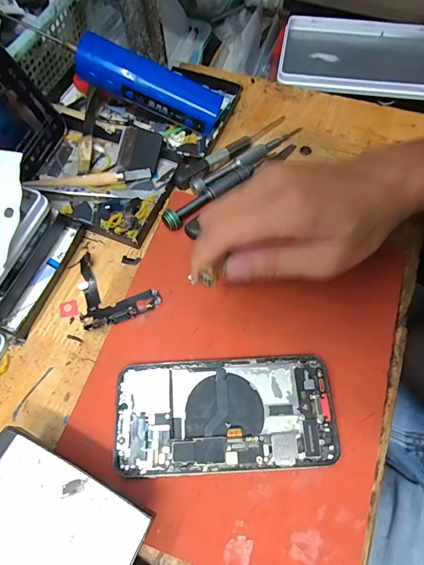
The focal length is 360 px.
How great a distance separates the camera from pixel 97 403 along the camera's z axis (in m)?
0.256

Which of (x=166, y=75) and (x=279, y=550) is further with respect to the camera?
(x=166, y=75)

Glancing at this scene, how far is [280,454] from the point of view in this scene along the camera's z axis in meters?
0.233

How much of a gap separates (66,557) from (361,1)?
59.7 centimetres

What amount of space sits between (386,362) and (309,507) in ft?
0.367

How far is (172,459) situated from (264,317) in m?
0.117

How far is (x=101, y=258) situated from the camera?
0.307 metres

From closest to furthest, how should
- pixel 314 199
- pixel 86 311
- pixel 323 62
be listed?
pixel 314 199 < pixel 86 311 < pixel 323 62

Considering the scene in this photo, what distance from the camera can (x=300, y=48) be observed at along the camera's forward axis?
0.430 m

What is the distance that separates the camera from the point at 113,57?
31.1cm

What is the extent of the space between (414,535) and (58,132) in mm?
485

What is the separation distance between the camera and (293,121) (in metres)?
0.359

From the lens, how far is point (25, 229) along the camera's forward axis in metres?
0.280

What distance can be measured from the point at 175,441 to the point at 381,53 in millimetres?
465

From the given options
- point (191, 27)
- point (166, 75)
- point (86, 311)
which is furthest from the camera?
point (191, 27)

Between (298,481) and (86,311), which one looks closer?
(298,481)

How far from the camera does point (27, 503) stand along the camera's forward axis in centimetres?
21.0

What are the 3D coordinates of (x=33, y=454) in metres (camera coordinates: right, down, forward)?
(-0.110, 0.106, 0.221)

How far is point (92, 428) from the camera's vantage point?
24.9cm

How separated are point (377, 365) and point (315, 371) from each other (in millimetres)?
47

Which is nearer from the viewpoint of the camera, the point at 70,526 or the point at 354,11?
the point at 70,526

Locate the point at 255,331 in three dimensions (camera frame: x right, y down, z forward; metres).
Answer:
(0.033, 0.037, 0.271)

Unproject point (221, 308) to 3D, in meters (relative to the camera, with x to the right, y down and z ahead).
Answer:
(0.007, 0.020, 0.277)
